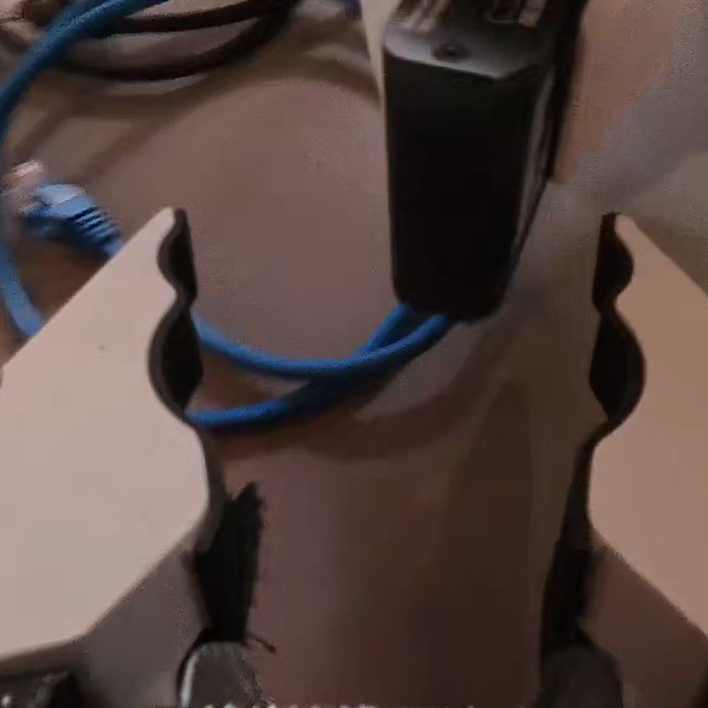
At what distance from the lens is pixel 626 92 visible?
0.338 ft

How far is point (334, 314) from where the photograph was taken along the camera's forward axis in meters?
0.20

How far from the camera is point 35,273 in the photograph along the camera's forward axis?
0.22 m

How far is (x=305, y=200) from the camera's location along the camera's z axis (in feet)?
0.69

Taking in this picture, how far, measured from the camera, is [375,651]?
6.56 inches

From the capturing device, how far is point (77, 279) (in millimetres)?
213

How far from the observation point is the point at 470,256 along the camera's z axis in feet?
0.35

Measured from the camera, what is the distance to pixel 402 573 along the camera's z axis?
171 mm

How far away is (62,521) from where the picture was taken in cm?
7.6
